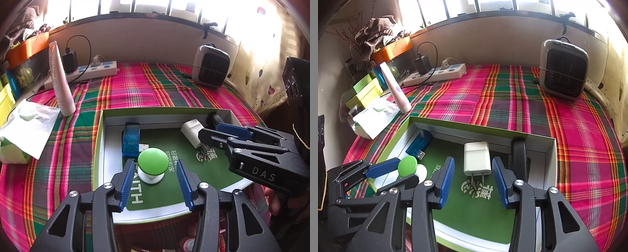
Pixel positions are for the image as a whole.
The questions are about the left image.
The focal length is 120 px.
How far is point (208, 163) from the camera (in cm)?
16.5
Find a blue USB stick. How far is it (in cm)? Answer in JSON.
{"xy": [131, 139], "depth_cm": 15.6}
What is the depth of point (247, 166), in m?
0.07
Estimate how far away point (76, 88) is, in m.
0.26
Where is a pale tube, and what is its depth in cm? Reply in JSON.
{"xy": [60, 81], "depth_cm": 13.7}
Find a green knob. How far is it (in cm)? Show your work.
Position in the image: (153, 160)
Edges: (138, 165), (168, 166)
Span in pixels = sqrt((168 - 138)^2 + (166 - 165)^2) = 30 px
True span ≈ 3.2 cm
Distance from the camera = focal length * true span / span in pixels = 120 * 3.2 / 30 = 12.8 cm
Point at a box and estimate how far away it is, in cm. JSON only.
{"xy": [101, 136], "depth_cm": 15.0}
